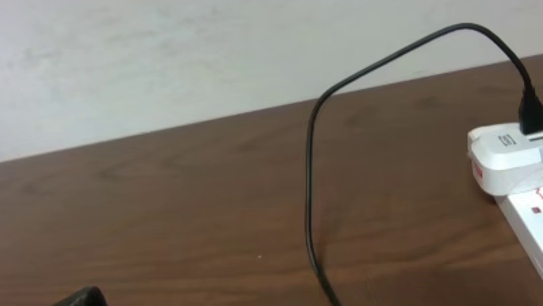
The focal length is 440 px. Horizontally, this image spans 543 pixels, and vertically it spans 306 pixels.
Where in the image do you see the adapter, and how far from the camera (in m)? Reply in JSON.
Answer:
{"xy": [514, 155], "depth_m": 0.299}

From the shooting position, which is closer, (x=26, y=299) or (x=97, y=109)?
(x=26, y=299)

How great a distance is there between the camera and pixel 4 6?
601 millimetres

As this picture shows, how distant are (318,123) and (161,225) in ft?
0.735

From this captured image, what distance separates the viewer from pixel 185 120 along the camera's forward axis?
664mm

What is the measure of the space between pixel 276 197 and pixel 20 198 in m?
0.369

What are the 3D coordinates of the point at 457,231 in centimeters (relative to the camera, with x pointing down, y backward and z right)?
(6.0, -32.2, 14.3)

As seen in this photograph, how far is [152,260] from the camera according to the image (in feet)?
1.328

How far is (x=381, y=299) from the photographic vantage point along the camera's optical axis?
291mm

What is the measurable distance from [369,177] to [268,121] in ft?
0.704

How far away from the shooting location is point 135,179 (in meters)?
0.556

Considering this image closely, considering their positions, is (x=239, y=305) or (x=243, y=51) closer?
(x=239, y=305)

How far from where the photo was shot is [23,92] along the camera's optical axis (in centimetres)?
66.3

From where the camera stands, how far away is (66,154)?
69.6 centimetres

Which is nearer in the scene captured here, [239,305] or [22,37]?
[239,305]

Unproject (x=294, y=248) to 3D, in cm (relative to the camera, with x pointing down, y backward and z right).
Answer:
(7.9, -36.2, 2.0)

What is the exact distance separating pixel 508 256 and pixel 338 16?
38.0 centimetres

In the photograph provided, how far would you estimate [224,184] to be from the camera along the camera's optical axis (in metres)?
0.484
